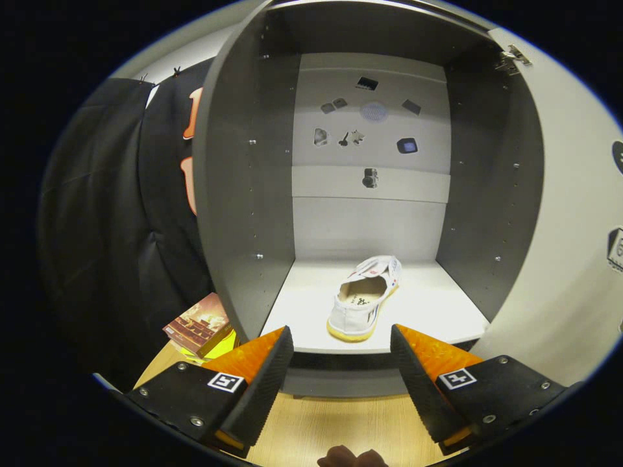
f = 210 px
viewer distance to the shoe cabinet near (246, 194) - 25.8 centimeters
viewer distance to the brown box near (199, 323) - 50.9 centimeters
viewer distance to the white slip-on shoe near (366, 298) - 27.0 centimeters
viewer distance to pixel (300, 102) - 41.9 centimeters
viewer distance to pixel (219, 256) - 20.0 centimeters
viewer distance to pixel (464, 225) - 34.9 centimeters
